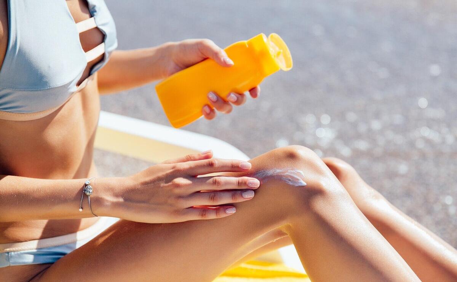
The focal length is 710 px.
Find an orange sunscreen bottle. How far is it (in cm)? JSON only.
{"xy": [221, 78], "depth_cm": 91.3}
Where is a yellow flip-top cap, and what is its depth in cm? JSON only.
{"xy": [280, 51], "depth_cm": 90.8}
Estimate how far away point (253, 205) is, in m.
0.771
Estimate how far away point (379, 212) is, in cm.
89.1
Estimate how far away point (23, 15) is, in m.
0.767
